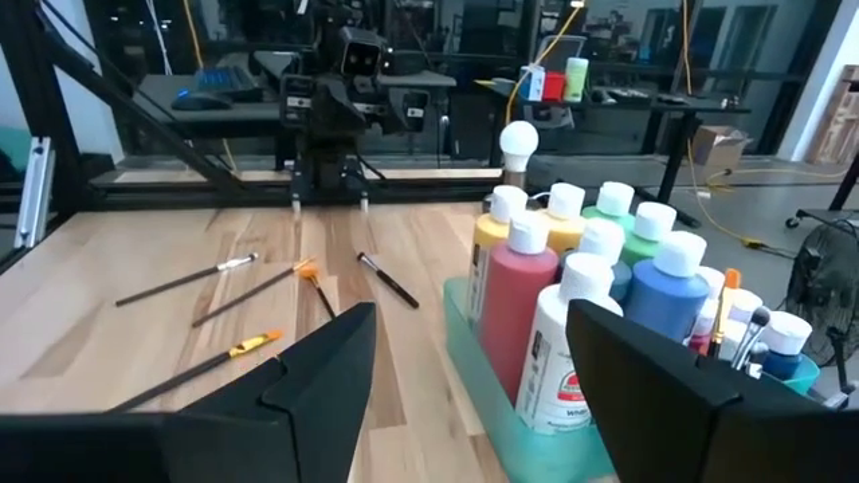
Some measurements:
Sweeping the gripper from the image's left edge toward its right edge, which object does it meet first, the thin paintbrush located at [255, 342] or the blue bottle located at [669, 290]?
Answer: the thin paintbrush
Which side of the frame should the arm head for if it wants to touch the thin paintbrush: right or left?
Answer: left
